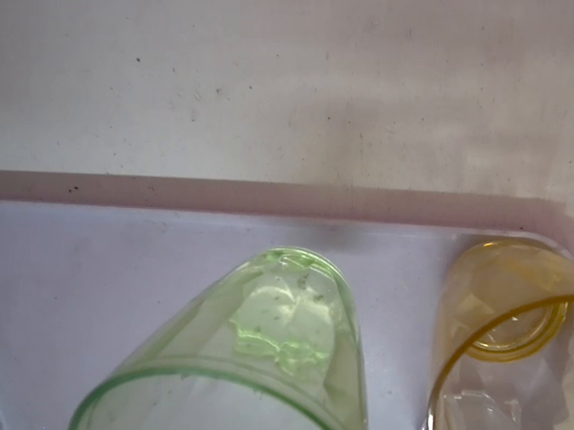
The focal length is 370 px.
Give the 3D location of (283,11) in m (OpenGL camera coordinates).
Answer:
(0.001, 0.086, -0.182)

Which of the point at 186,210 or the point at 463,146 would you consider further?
the point at 186,210

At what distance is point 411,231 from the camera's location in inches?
7.08

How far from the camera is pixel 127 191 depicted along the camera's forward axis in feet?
0.748

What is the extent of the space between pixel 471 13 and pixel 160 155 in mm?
165

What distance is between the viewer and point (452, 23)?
0.160m

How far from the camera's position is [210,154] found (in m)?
0.208

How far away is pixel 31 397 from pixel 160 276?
0.148 metres

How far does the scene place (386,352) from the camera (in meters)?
0.199

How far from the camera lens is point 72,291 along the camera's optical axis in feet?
0.831

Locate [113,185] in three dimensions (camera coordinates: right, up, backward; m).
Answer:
(-0.092, 0.013, -0.230)

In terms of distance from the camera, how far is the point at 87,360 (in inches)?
10.41

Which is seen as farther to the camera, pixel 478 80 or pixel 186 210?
pixel 186 210

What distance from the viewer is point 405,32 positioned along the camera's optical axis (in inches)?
6.56

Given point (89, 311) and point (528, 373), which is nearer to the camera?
point (528, 373)

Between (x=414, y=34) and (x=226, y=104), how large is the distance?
0.095 m

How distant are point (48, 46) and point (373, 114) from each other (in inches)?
6.58

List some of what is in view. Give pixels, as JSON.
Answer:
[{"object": "pale green glass", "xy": [219, 413]}]
